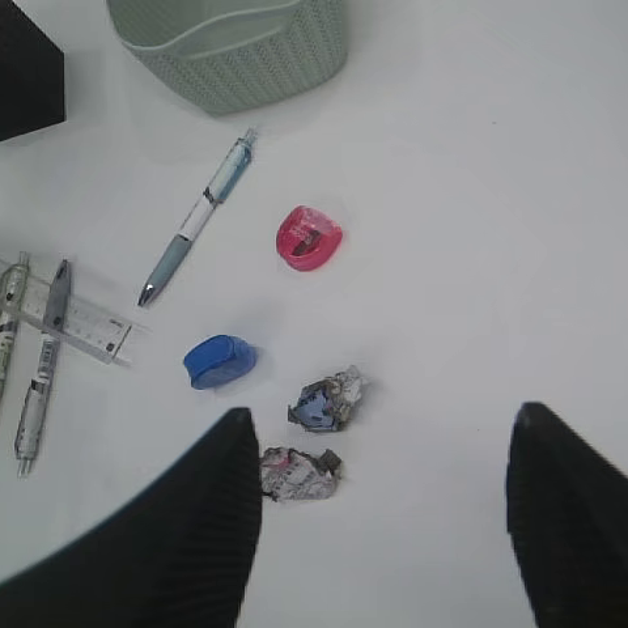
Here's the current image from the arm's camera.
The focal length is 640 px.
### What's the horizontal offset of the ruler located at [93, 330] from the tool tip in this view, in metres?
Left: 0.193 m

### Along the gripper's pointing direction, would the basket located at [233, 55] lie beyond a 0.69 m advance? Write 1 for yes and 0 for no.
0

### Quick one: lateral offset from the jaws to the basket located at [233, 55], in metres?
Left: 0.087 m

### With 0.5 m more along my pointing direction, would I still be short of the ruler located at [93, 330]? Write 1 for yes and 0 for no.
0

### Using the camera on my hand, how far up or down is the basket located at [233, 55] from where I point, in metres?
Up: 0.038 m

